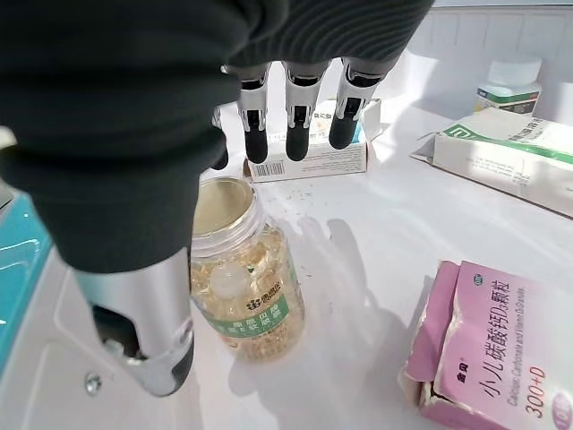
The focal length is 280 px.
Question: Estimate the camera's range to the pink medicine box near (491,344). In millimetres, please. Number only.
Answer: 116

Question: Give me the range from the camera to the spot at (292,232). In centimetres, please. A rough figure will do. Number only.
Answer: 24

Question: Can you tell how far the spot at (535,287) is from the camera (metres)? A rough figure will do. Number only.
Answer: 0.13

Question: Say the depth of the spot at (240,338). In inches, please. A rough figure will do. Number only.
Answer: 5

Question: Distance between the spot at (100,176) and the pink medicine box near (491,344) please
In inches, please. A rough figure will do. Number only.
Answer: 6

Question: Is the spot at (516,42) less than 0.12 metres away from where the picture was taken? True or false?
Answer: false

